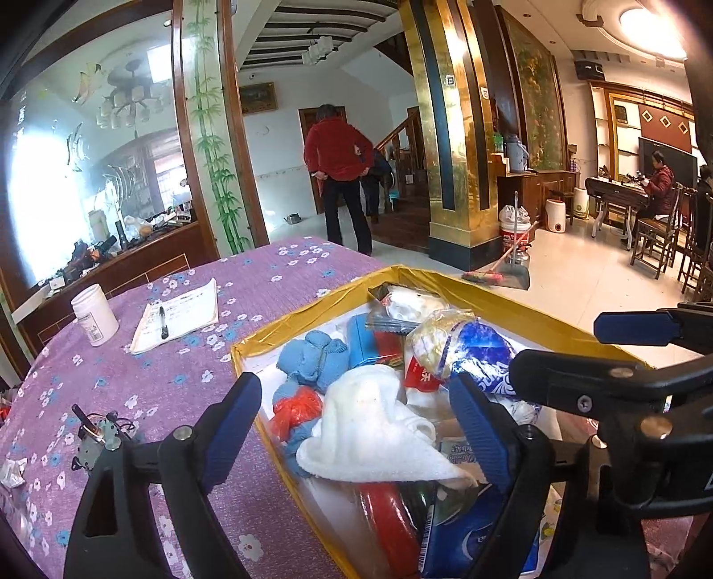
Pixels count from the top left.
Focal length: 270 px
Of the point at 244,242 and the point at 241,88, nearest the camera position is the point at 244,242.
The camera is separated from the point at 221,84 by 92 cm.
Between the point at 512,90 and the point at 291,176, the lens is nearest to the point at 512,90.
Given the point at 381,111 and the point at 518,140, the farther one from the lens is the point at 381,111.
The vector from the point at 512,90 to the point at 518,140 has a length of 73 cm.
